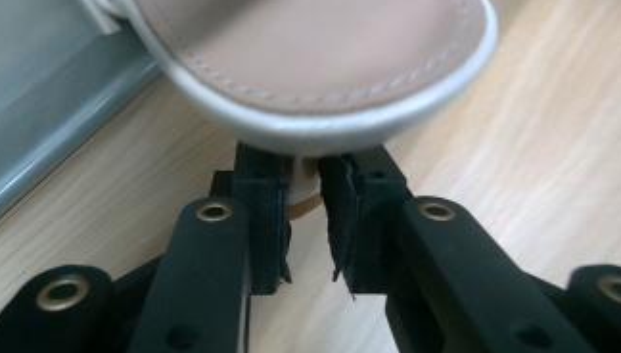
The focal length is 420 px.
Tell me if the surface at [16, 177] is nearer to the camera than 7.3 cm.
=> No.
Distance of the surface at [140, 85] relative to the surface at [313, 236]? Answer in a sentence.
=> The distance is about 8.3 cm.
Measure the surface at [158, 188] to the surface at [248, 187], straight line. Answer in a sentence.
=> It comes to 6.8 cm.
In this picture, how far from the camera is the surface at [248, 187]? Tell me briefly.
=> Estimated at 8.5 cm.
